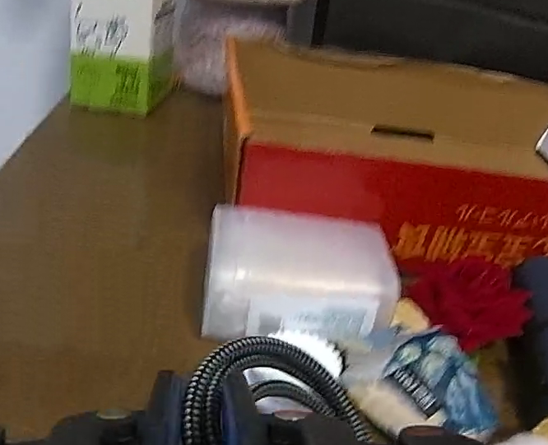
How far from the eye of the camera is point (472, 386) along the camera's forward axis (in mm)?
240

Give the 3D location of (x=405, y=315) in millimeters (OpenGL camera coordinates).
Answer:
(63, -44, -288)

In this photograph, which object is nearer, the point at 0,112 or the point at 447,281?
the point at 447,281

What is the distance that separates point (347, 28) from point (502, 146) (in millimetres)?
183

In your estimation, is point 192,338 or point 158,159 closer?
point 192,338

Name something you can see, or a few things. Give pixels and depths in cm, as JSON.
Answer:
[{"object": "open red cardboard box", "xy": [457, 194], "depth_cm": 31.4}]

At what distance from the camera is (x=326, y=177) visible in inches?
11.87

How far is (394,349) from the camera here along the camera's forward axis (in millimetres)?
254

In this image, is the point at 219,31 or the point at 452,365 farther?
the point at 219,31

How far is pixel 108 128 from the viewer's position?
1.539 ft

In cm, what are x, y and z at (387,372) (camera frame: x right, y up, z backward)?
(4.7, -6.1, -24.6)

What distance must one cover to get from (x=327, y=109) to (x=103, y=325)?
31.7cm

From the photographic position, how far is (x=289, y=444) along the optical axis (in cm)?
9.9

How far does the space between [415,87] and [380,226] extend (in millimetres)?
243

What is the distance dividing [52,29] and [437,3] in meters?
0.42

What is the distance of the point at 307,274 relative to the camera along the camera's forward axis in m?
0.27

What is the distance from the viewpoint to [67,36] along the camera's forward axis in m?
0.65

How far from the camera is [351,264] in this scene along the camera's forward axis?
27.6 centimetres
